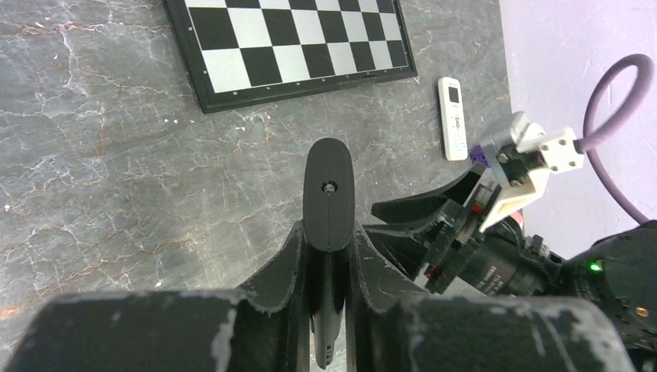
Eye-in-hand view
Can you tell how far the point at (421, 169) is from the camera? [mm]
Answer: 496 mm.
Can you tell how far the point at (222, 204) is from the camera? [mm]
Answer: 299 mm.
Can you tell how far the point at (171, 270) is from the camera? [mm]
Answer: 268 mm.
